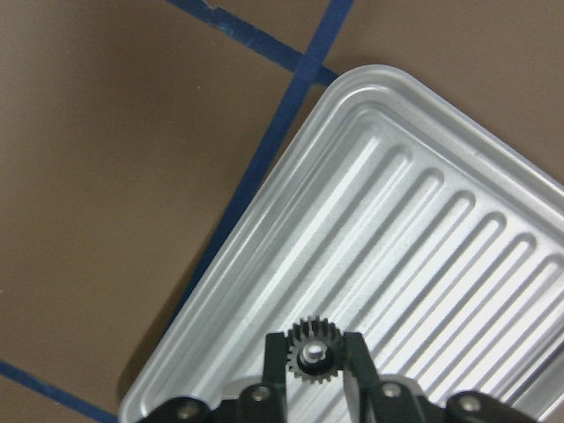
Prompt: Say how far the surface at 451,213 is from the surface at 356,280. Answer in mm.
Response: 60

Prompt: How far are the surface at 35,204 and the surface at 78,214 from each other (mm)?
Response: 25

Prompt: Please tell me the depth of the surface at 78,214 as seen from the camera. Answer in mm.
Response: 225

Prompt: What's the distance from my viewpoint to the surface at 546,29 (mm)?
Response: 189

Prompt: Estimate, in the real 3D scene, the distance from the surface at 546,29 to the surface at 266,89. Answer in mm.
Response: 134

Prompt: Give me the range from the camera to the surface at 266,89. Answer in mm.
Response: 203

